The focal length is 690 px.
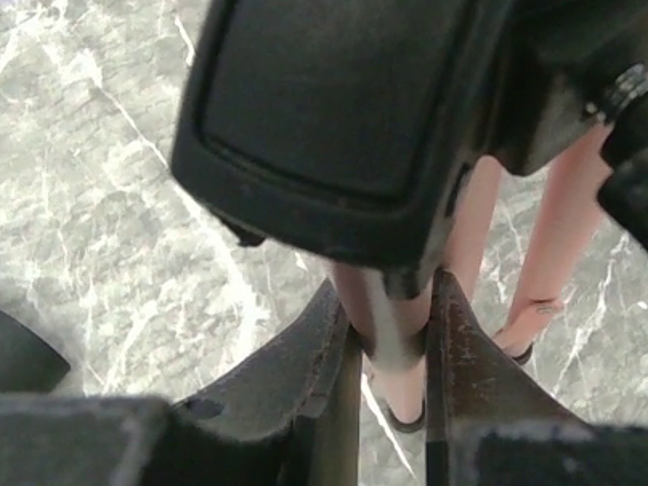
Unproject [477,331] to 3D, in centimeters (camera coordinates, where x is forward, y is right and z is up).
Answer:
(10.5, 2.4, -1.4)

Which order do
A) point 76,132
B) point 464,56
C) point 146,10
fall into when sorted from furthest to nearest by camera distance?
point 146,10
point 76,132
point 464,56

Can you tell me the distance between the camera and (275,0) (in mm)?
71

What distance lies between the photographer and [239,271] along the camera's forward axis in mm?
384

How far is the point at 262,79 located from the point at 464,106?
2.1cm

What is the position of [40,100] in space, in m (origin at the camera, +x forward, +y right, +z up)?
(0.433, -0.165, 0.085)

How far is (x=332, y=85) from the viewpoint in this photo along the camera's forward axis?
70 mm

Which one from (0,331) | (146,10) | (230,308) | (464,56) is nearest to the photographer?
(464,56)

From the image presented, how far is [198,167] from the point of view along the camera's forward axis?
2.91 inches

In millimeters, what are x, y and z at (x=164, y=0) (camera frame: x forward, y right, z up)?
(473, -105, 162)

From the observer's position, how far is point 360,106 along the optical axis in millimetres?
69

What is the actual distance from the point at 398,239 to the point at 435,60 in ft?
0.061

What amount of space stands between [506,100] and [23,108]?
1.331ft

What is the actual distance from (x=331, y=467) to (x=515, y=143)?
4.5 centimetres

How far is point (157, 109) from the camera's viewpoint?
0.432m

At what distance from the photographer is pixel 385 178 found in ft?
0.227

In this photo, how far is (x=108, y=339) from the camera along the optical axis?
367mm

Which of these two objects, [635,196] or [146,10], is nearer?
[635,196]

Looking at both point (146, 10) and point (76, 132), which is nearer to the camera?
point (76, 132)

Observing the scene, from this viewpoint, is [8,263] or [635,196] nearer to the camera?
[635,196]

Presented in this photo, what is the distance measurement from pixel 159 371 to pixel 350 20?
31.3 cm

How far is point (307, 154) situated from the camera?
0.232 ft
